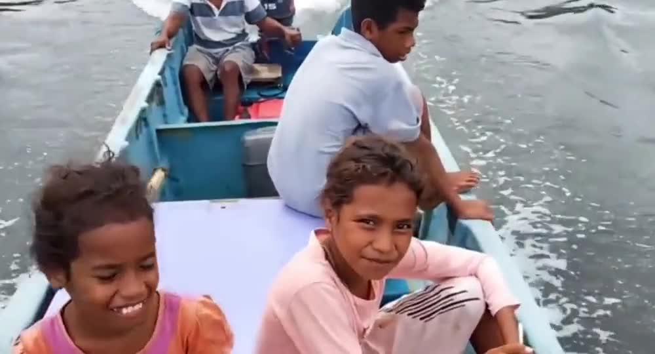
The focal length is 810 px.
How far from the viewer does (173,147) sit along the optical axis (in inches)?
113

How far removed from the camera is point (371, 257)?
4.94 feet

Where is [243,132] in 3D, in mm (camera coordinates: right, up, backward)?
(-293, 157, -2832)

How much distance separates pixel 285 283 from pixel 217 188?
4.81 ft

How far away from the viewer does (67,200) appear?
4.20 feet

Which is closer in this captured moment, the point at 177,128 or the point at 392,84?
the point at 392,84

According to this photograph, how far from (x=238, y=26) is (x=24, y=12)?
4.61m

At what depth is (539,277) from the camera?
379cm

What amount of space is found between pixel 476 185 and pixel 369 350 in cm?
78

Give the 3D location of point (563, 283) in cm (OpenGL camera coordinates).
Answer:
(110, -49, -375)

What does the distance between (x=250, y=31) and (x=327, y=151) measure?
76.3 inches

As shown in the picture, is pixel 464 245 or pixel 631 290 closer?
pixel 464 245

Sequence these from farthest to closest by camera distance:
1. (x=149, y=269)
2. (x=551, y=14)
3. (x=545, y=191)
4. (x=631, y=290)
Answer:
1. (x=551, y=14)
2. (x=545, y=191)
3. (x=631, y=290)
4. (x=149, y=269)

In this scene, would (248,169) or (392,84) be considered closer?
(392,84)

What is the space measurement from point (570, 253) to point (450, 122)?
155 cm

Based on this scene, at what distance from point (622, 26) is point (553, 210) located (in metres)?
2.99

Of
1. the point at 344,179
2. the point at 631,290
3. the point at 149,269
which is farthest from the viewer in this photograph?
the point at 631,290

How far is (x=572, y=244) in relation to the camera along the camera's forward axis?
158 inches

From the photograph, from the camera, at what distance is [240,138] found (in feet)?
9.31

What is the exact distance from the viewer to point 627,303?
141 inches

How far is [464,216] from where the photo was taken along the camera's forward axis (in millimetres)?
2178

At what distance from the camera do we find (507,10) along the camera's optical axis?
7195 millimetres

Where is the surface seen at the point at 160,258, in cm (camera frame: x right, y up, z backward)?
(-44, -22, -214)
